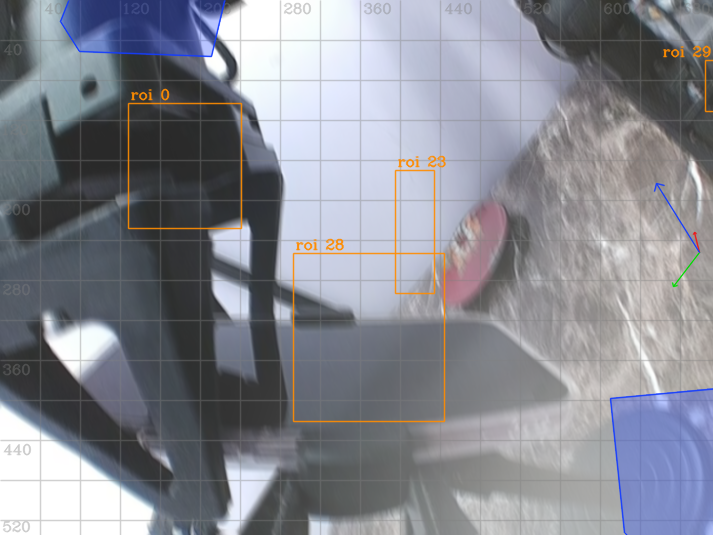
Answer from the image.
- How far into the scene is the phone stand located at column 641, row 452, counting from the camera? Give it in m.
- 0.158 meters.
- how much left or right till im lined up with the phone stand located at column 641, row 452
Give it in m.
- 0.167 meters right.
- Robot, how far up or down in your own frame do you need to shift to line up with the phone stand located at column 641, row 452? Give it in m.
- 0.074 meters down.
